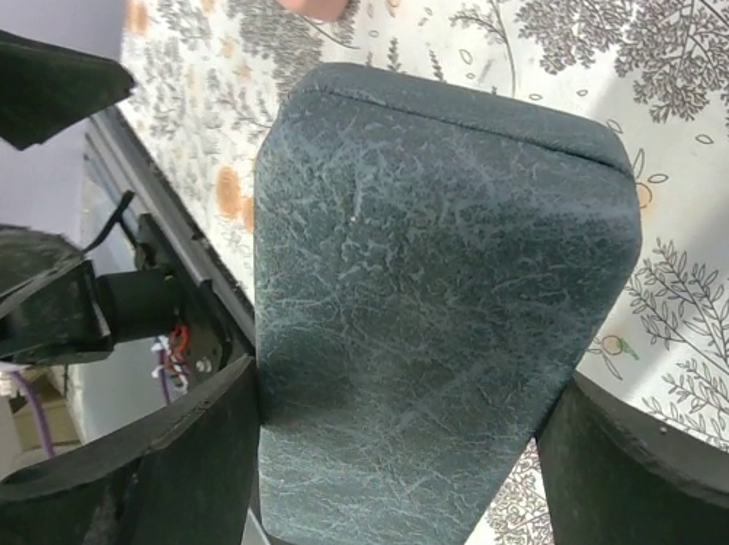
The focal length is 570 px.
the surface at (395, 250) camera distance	4 inches
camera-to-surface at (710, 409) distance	8 inches
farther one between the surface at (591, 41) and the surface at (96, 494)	the surface at (591, 41)
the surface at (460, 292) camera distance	4 inches
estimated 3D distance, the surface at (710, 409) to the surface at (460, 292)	6 inches
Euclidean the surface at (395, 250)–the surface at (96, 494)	2 inches
